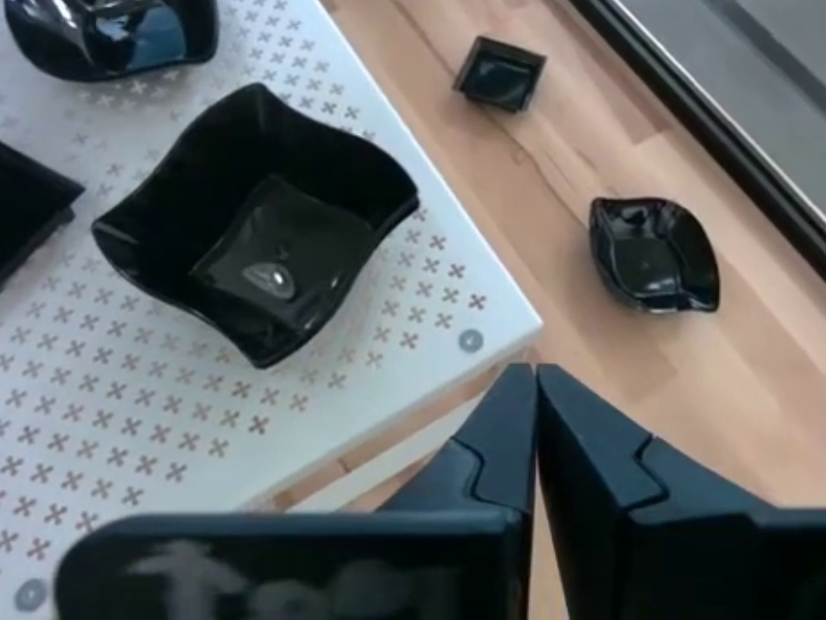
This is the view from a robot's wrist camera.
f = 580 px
From the viewpoint of this photo, the rounded black glossy plate at (655, 261) is 399mm away.
A grasp on the rounded black glossy plate at (655, 261) requires a jaw opening of about 84mm.
